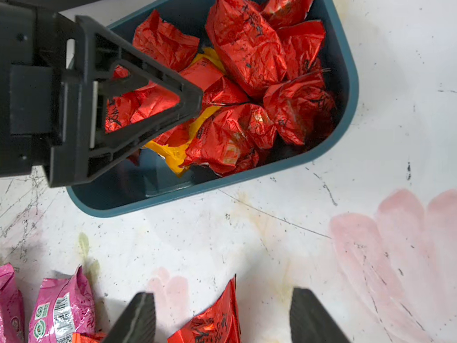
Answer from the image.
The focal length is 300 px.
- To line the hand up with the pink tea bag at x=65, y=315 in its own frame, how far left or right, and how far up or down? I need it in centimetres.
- 14.2 centimeters to the left; 17.0 centimeters down.
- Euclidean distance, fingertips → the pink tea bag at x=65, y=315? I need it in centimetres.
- Approximately 24.8 centimeters.
